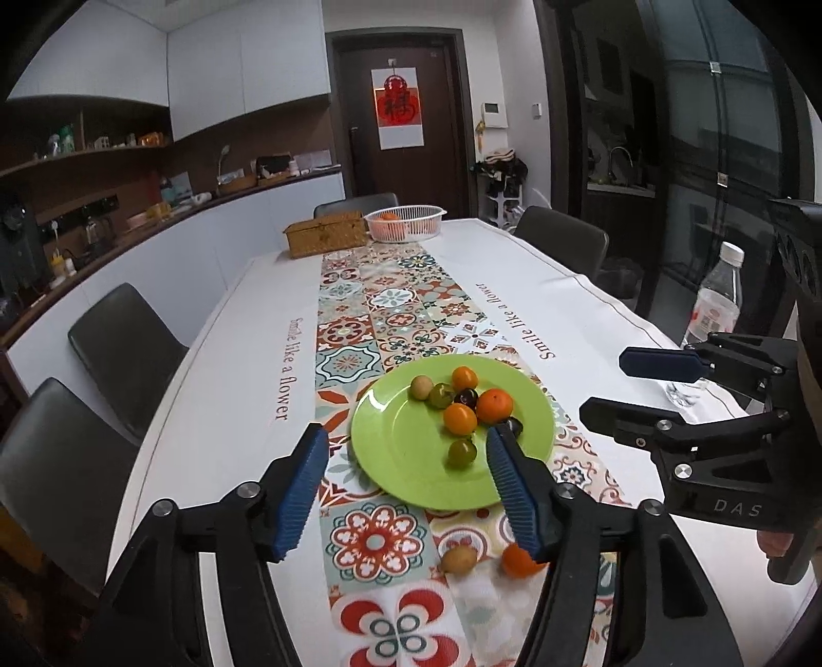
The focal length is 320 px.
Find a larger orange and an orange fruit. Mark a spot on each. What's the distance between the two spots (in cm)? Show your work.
Larger orange: at (494, 406), depth ~ 31.6 cm
Orange fruit: at (519, 561), depth ~ 18.4 cm
Difference across the image ~ 9.7 cm
Depth difference = 31.6 - 18.4 = 13.2 cm
Total distance = sqrt(difference across the image**2 + depth difference**2) = sqrt(9.7**2 + 13.2**2) = 16.4 cm
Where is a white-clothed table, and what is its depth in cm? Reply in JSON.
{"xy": [231, 390], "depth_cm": 43.1}
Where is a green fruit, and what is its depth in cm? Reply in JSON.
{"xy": [462, 454], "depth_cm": 28.2}
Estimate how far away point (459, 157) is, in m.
2.08
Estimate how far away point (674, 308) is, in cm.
110.6
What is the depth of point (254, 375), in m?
0.46
